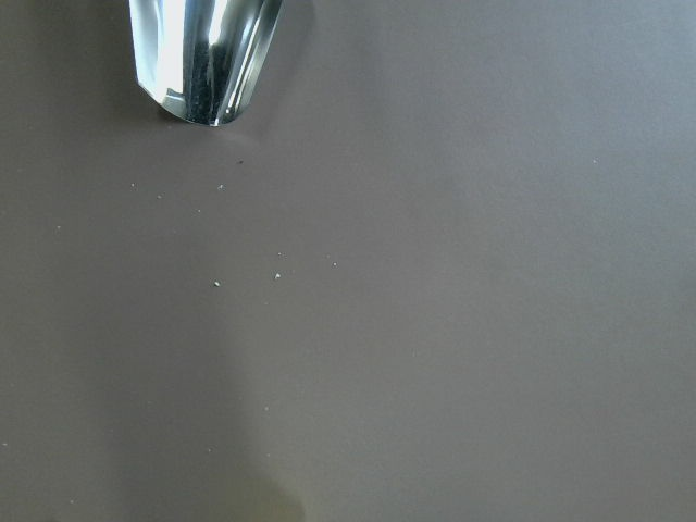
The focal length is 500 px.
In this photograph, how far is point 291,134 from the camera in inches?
12.78

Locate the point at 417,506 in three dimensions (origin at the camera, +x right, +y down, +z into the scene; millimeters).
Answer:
(45, 164, 334)

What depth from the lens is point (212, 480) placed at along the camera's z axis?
0.329 m

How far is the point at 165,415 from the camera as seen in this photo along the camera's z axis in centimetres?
32.7

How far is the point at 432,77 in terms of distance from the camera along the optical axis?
32.7cm

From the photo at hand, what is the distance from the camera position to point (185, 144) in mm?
323

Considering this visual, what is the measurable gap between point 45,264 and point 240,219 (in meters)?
0.128

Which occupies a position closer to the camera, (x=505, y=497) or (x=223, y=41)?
(x=223, y=41)

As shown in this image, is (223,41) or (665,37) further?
(665,37)

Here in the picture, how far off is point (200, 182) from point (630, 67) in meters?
0.292

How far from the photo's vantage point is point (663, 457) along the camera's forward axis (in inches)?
13.34

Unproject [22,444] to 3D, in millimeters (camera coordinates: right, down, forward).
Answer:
(-212, 120, 324)

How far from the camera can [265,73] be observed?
0.324 metres

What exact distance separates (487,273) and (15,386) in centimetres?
31.5

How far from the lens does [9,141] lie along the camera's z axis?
1.047 feet

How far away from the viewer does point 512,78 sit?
1.079 ft

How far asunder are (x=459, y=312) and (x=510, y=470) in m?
0.112

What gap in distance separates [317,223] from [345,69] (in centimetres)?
10.1

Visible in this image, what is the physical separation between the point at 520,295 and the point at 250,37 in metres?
0.236

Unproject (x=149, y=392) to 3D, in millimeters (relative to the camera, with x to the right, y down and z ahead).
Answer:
(-129, 86, 326)
